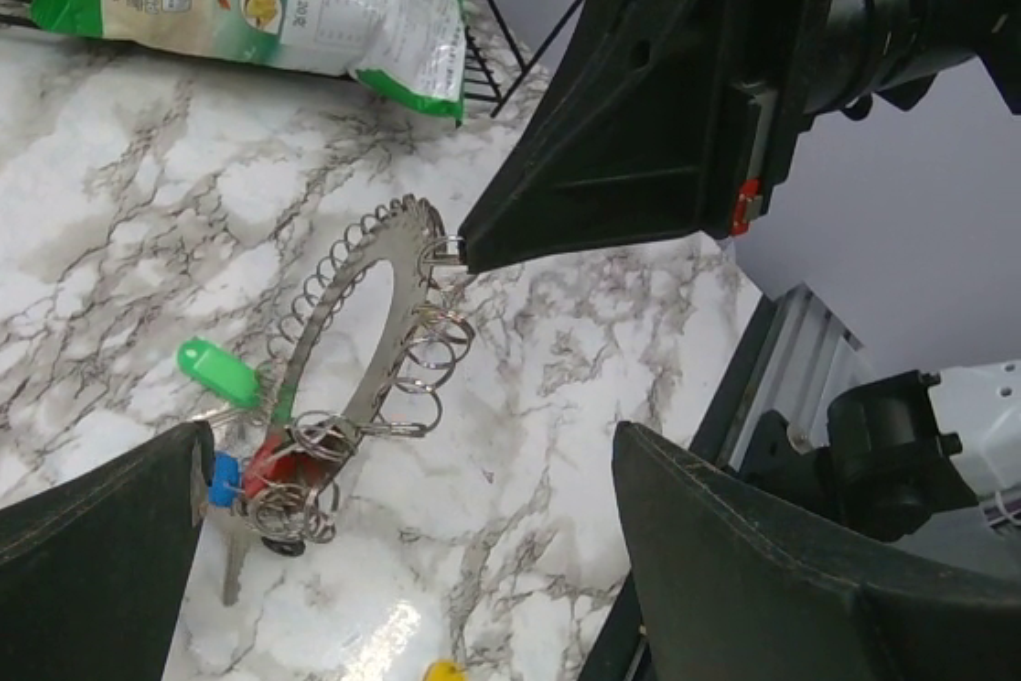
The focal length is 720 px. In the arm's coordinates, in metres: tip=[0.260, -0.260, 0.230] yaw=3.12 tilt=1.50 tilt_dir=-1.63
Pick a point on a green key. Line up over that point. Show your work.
Green key: at (205, 363)
Spot straight below the gripper: (183, 649)
Error right in the picture: about -0.018 m (measured in the arm's xy plane; from this camera angle, the point appears right of the landing spot)
Error up in the picture: about 0.132 m
Picture right, in the arm's axes = (cos(yaw), sin(yaw)) = (cos(3.12), sin(3.12)) = (-1.000, 0.022)
Picture up, in the arm's axes = (-sin(yaw), cos(yaw)) = (-0.022, -1.000)
Move = error right * picture right + error up * picture up = -0.018 * (-1.000, 0.022) + 0.132 * (-0.022, -1.000) = (0.015, -0.132) m
Goal = tip + move = (0.260, -0.260) + (0.015, -0.132) = (0.275, -0.392) m
Length of the move = sqrt(0.015^2 + (-0.132)^2) = 0.133 m
Lined up already (within 0.02 m)? 0.133 >= 0.02, so no
